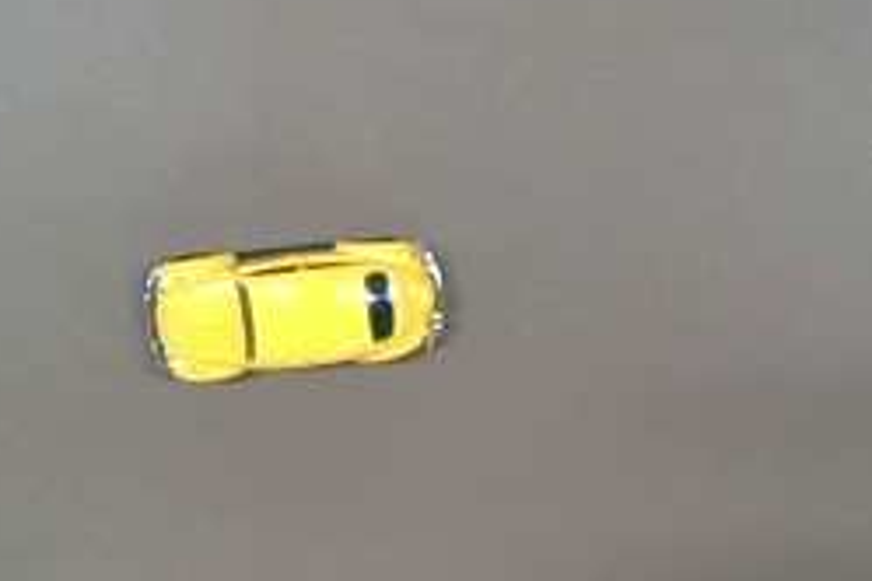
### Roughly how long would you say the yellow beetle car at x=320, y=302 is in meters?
~0.110m

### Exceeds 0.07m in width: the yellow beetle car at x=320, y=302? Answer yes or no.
no

